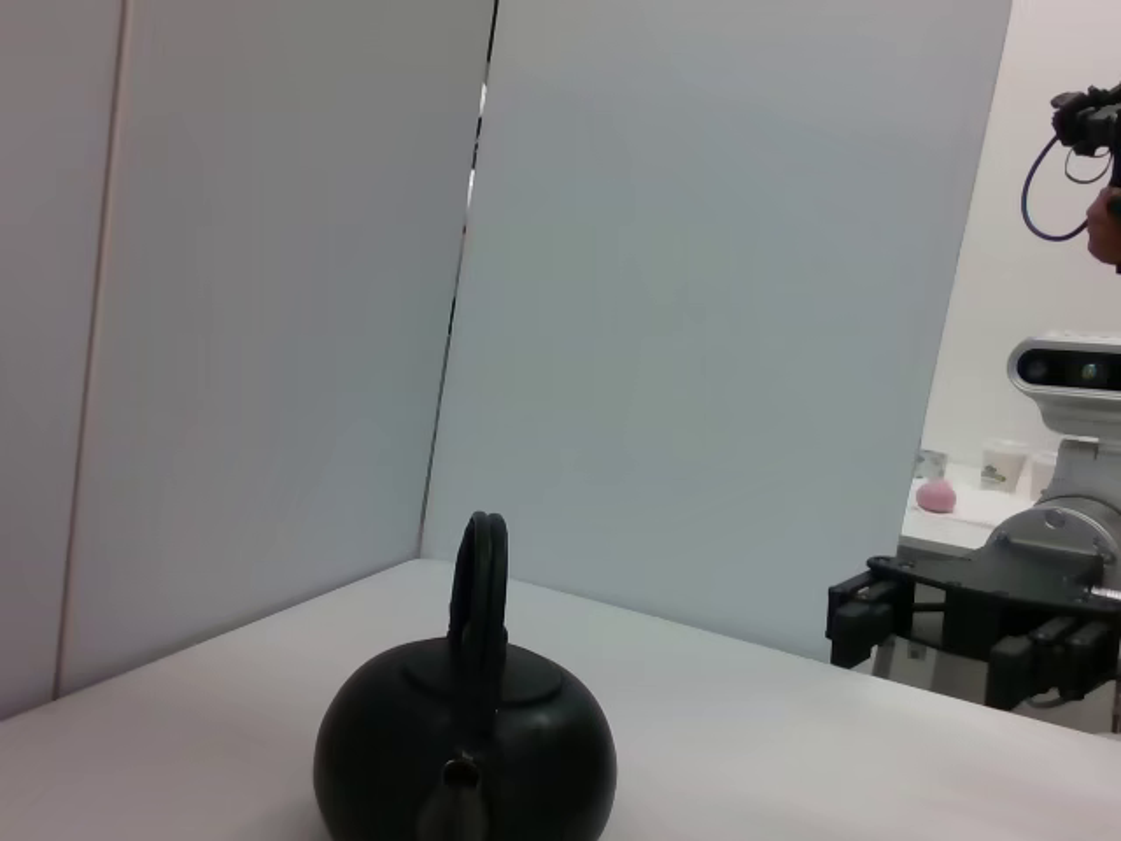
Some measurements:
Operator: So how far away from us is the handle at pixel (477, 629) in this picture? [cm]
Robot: 45.1 centimeters
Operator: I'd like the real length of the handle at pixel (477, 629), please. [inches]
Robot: 3.3 inches
